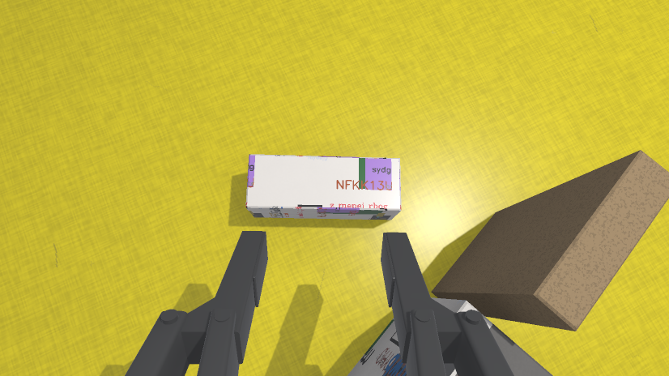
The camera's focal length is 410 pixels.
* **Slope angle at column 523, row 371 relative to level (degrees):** 0
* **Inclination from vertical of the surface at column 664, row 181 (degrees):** 90
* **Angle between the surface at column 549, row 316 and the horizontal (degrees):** 90
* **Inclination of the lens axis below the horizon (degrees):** 76
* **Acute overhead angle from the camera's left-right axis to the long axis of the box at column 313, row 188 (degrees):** 1
